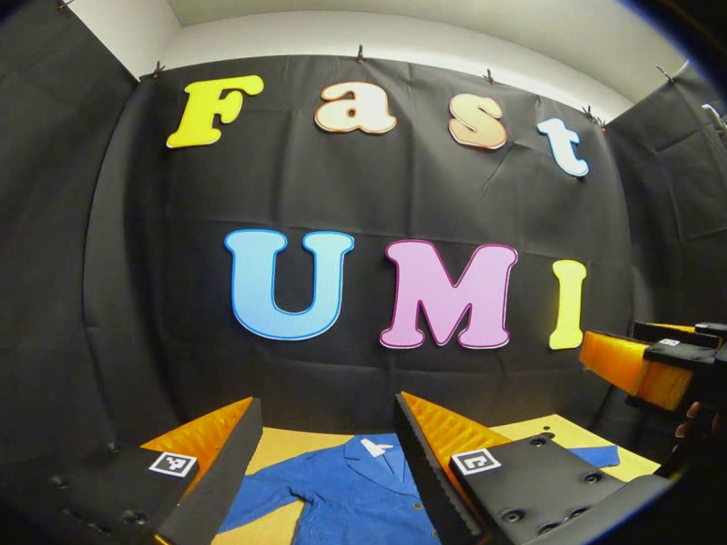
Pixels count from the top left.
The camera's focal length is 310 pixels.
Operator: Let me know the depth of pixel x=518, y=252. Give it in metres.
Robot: 0.719
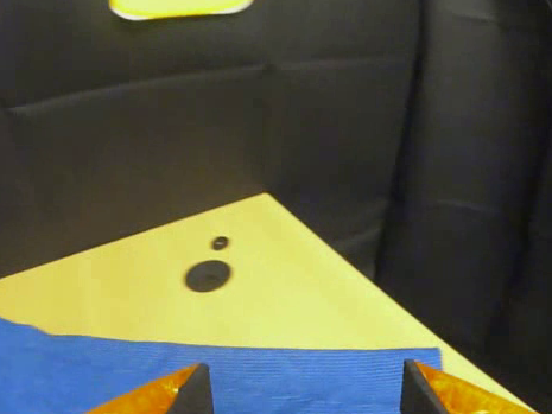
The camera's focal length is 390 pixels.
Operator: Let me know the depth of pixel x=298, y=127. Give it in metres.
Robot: 0.574
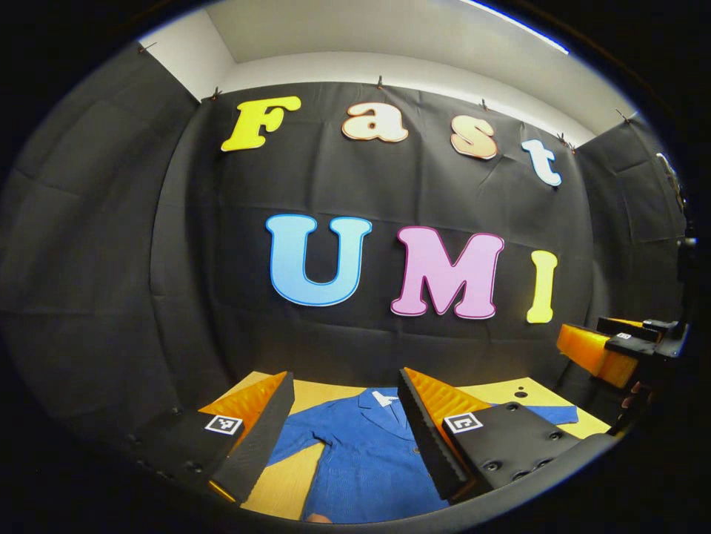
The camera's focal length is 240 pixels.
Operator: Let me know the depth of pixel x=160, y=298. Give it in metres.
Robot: 0.583
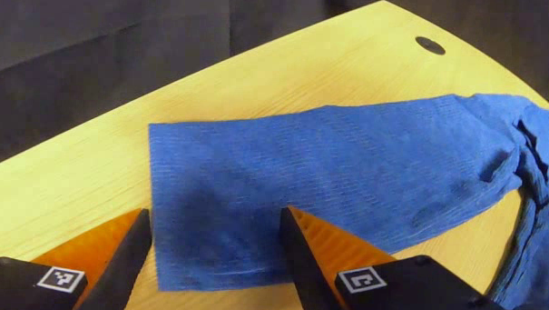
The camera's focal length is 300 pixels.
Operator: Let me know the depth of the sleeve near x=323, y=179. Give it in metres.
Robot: 0.178
